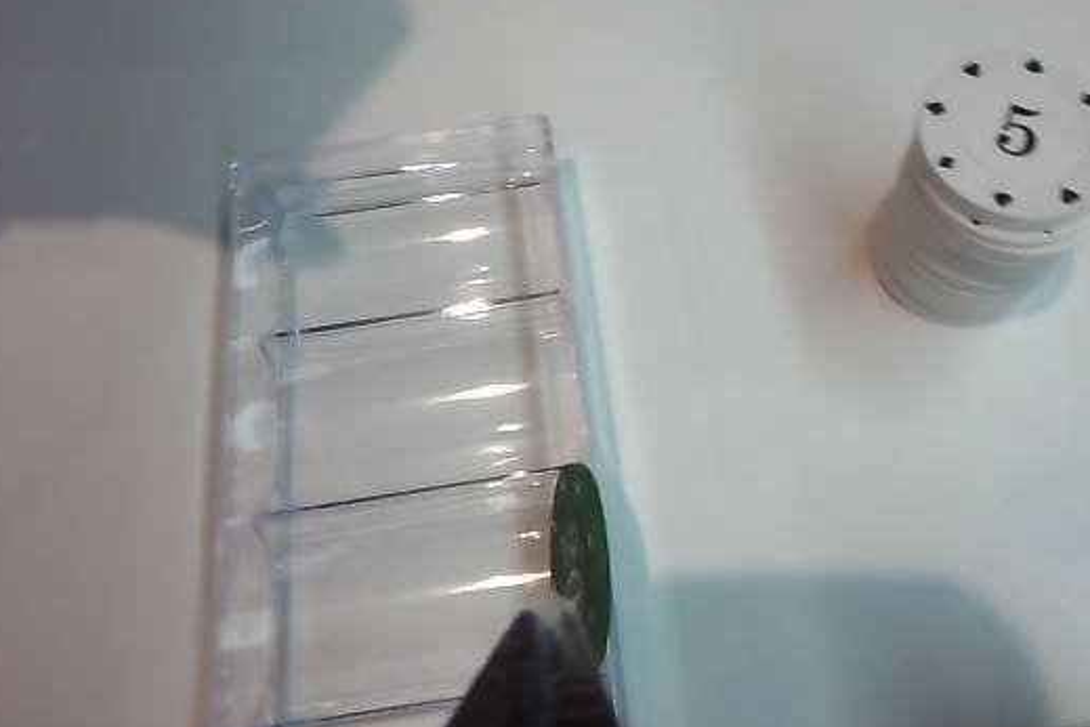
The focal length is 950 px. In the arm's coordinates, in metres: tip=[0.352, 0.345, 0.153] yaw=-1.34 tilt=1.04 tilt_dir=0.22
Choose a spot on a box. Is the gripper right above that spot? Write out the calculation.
Box: pixel (393, 312)
Going straight down, the gripper lands at: (591, 684)
Error right in the picture ~ -0.051 m
Error up in the picture ~ 0.081 m
Picture right, in the arm's axes = (cos(yaw), sin(yaw)) = (cos(-1.34), sin(-1.34)) = (0.229, -0.973)
Picture up, in the arm's axes = (-sin(yaw), cos(yaw)) = (0.973, 0.229)
Move = error right * picture right + error up * picture up = -0.051 * (0.229, -0.973) + 0.081 * (0.973, 0.229) = (0.067, 0.068) m
Target = tip + move = (0.352, 0.345) + (0.067, 0.068) = (0.419, 0.413) m
Length of the move = sqrt(0.067**2 + 0.068**2) = 0.095 m
Lined up (within 0.02 m)? 0.095 >= 0.02, so no
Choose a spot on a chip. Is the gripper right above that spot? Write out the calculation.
Chip: pixel (582, 564)
Going straight down, the gripper lands at: (591, 684)
Error right in the picture ~ -0.001 m
Error up in the picture ~ 0.018 m
Picture right, in the arm's axes = (cos(yaw), sin(yaw)) = (cos(-1.34), sin(-1.34)) = (0.229, -0.973)
Picture up, in the arm's axes = (-sin(yaw), cos(yaw)) = (0.973, 0.229)
Move = error right * picture right + error up * picture up = -0.001 * (0.229, -0.973) + 0.018 * (0.973, 0.229) = (0.017, 0.005) m
Target = tip + move = (0.352, 0.345) + (0.017, 0.005) = (0.369, 0.350) m
Length of the move = sqrt(0.017**2 + 0.005**2) = 0.018 m
Lined up (within 0.02 m)? 0.018 < 0.02, so yes
